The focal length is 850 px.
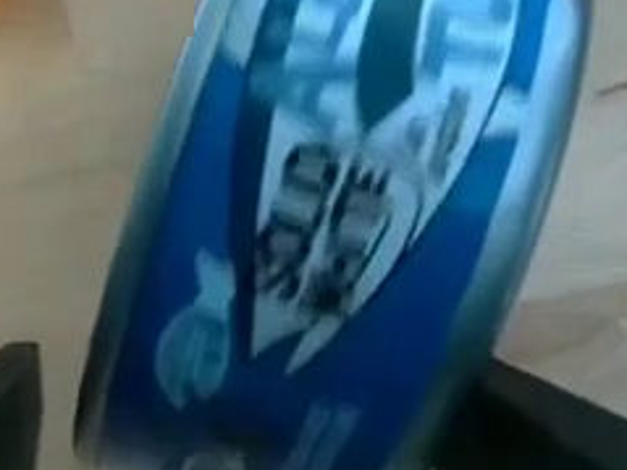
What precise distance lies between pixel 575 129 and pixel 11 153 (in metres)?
0.10

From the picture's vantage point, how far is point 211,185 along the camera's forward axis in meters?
0.08

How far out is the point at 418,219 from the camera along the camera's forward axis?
0.08 m

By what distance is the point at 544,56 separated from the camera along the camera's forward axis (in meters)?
0.08

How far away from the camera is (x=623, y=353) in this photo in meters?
0.16

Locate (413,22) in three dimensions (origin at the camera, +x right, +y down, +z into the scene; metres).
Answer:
(0.009, -0.019, 0.080)

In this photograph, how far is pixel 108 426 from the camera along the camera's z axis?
0.09 metres

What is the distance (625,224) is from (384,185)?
0.322ft

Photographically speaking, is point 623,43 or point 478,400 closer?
point 478,400

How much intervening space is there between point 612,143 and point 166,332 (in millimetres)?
111

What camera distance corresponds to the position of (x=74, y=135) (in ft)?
0.51

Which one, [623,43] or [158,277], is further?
[623,43]

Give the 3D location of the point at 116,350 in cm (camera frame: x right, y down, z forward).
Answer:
(-2.0, 1.2, 8.4)

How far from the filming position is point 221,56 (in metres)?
0.08

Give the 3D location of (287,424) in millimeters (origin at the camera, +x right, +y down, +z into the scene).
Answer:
(-3, 19, 85)

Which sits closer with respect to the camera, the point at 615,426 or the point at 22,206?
the point at 615,426

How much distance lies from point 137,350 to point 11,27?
10.1 centimetres

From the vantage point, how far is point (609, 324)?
0.16 meters

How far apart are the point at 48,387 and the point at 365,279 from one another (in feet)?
0.29

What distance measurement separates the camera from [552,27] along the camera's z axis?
82 mm
